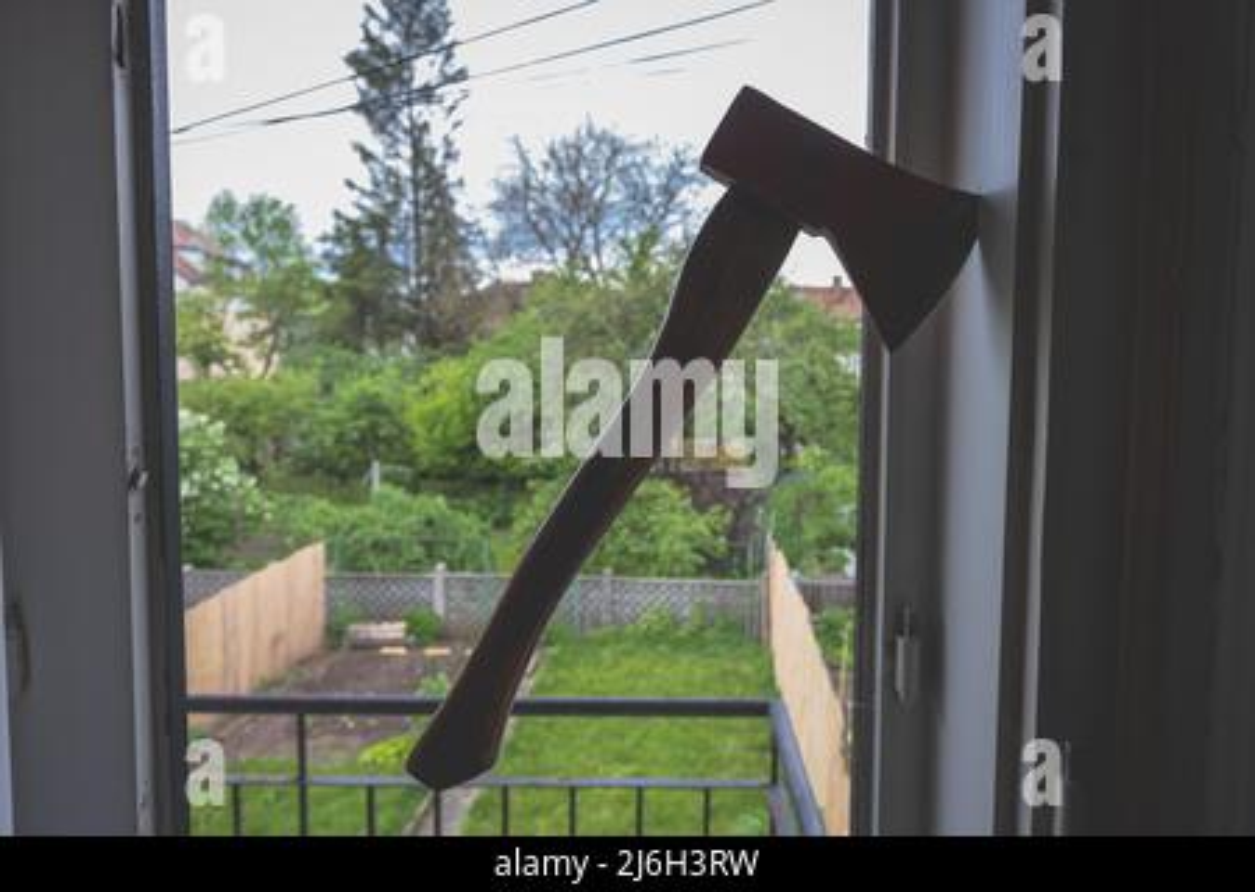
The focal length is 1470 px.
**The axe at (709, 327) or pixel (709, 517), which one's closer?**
The axe at (709, 327) is closer.

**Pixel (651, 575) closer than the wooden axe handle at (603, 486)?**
No.

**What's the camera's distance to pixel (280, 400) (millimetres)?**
That's 886 millimetres.

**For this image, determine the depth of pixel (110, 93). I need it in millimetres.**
817 millimetres or so.

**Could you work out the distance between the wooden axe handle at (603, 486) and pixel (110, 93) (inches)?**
Around 14.1 inches, point to point.

